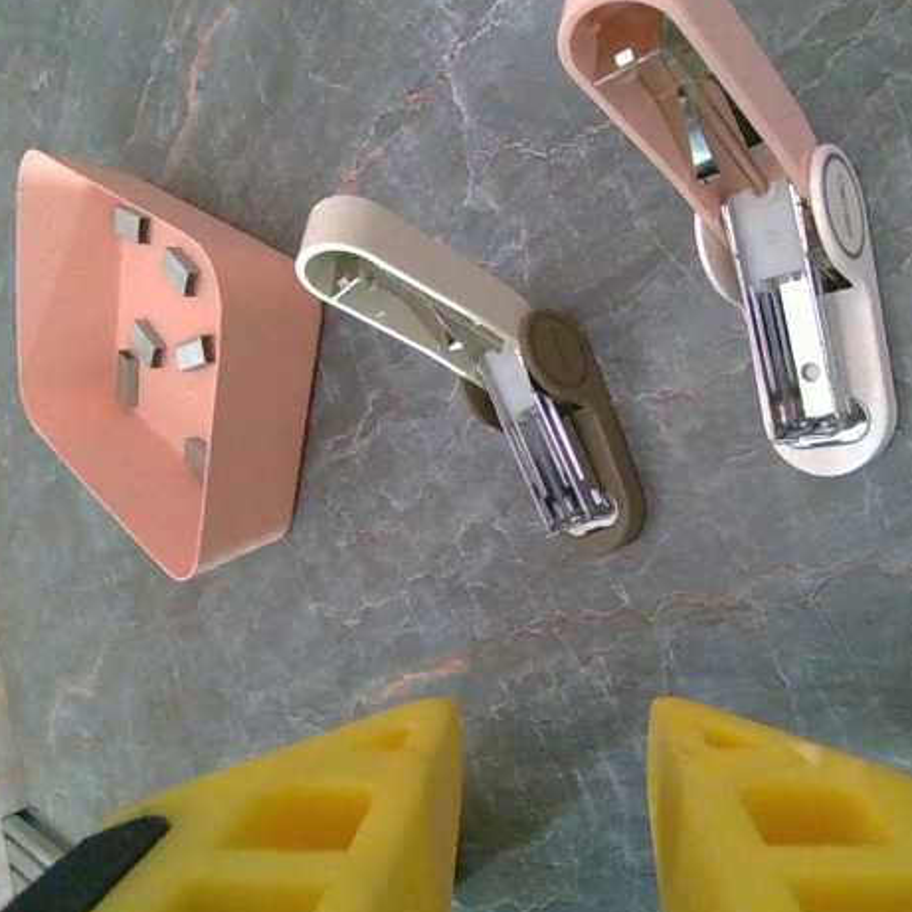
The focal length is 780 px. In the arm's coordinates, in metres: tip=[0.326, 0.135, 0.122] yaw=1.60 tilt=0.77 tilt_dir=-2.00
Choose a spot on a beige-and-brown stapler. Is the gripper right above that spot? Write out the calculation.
Beige-and-brown stapler: at (547, 363)
Spot straight below the gripper: (864, 552)
Gap right in the image: about -0.073 m
Gap up in the image: about 0.041 m
Image right, in the arm's axes = (cos(yaw), sin(yaw)) = (cos(1.60), sin(1.60)) = (-0.029, 1.000)
Image up, in the arm's axes = (-sin(yaw), cos(yaw)) = (-1.000, -0.029)
Move = gap right * image right + gap up * image up = -0.073 * (-0.029, 1.000) + 0.041 * (-1.000, -0.029) = (-0.039, -0.074) m
Goal = tip + move = (0.326, 0.135) + (-0.039, -0.074) = (0.287, 0.061) m
Distance to move = sqrt((-0.039)^2 + (-0.074)^2) = 0.084 m
Lined up (within 0.02 m)? 0.084 >= 0.02, so no
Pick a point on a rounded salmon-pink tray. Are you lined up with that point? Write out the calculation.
Rounded salmon-pink tray: at (242, 442)
Spot straight below the gripper: (864, 552)
Gap right in the image: about -0.204 m
Gap up in the image: about 0.010 m
Image right, in the arm's axes = (cos(yaw), sin(yaw)) = (cos(1.60), sin(1.60)) = (-0.029, 1.000)
Image up, in the arm's axes = (-sin(yaw), cos(yaw)) = (-1.000, -0.029)
Move = gap right * image right + gap up * image up = -0.204 * (-0.029, 1.000) + 0.010 * (-1.000, -0.029) = (-0.004, -0.204) m
Goal = tip + move = (0.326, 0.135) + (-0.004, -0.204) = (0.322, -0.069) m
Distance to move = sqrt((-0.004)^2 + (-0.204)^2) = 0.204 m
Lined up (within 0.02 m)? 0.204 >= 0.02, so no
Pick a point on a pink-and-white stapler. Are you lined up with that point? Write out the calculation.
Pink-and-white stapler: at (833, 214)
Spot straight below the gripper: (864, 552)
Gap right in the image: about -0.001 m
Gap up in the image: about 0.071 m
Image right, in the arm's axes = (cos(yaw), sin(yaw)) = (cos(1.60), sin(1.60)) = (-0.029, 1.000)
Image up, in the arm's axes = (-sin(yaw), cos(yaw)) = (-1.000, -0.029)
Move = gap right * image right + gap up * image up = -0.001 * (-0.029, 1.000) + 0.071 * (-1.000, -0.029) = (-0.071, -0.003) m
Goal = tip + move = (0.326, 0.135) + (-0.071, -0.003) = (0.255, 0.132) m
Distance to move = sqrt((-0.071)^2 + (-0.003)^2) = 0.071 m
Lined up (within 0.02 m)? 0.071 >= 0.02, so no
